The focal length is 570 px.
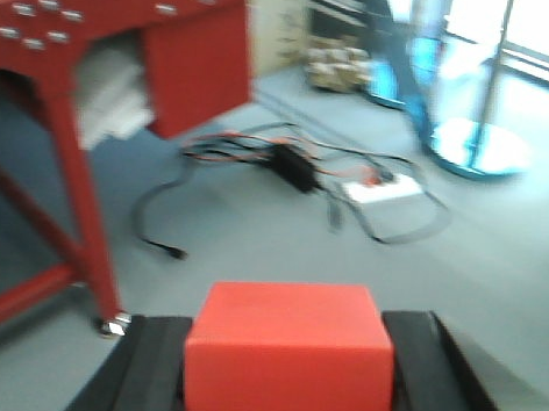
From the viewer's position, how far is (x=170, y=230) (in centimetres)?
156.1

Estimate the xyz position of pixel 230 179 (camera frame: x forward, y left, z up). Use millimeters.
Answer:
(1748, 131, 80)

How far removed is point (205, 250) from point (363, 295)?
4.625ft

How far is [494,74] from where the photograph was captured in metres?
1.776

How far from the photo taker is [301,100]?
2159 mm

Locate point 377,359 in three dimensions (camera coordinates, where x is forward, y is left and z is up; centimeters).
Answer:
(9.4, -1.7, -2.5)

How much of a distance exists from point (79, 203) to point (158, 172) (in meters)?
0.637

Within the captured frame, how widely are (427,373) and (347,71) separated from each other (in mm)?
2213

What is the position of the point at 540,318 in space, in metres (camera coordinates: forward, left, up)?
(1.383, -0.638, -0.272)

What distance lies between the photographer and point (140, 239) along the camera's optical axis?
1534 mm

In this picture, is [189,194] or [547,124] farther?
[547,124]

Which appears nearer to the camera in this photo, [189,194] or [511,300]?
[511,300]

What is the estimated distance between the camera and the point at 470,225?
1.637 m

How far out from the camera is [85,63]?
107.9 cm

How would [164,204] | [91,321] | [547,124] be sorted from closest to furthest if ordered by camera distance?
[91,321] → [164,204] → [547,124]

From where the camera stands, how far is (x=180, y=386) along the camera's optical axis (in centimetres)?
9.5

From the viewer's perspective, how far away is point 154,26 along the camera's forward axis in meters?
1.050

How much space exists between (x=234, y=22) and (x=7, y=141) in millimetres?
1131

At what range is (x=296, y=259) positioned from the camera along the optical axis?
1.498 meters

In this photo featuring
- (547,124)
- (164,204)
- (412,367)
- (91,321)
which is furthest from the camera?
(547,124)

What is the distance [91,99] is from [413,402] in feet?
3.637

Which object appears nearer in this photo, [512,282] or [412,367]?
[412,367]
